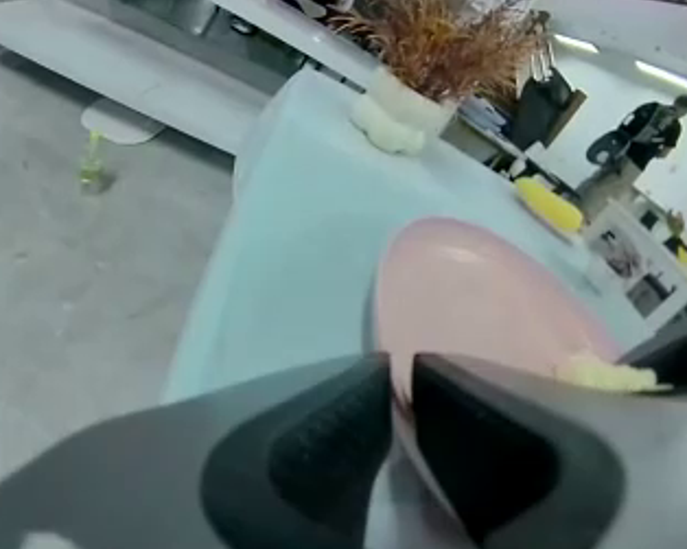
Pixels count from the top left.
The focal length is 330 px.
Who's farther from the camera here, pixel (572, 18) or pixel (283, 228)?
Pixel (572, 18)
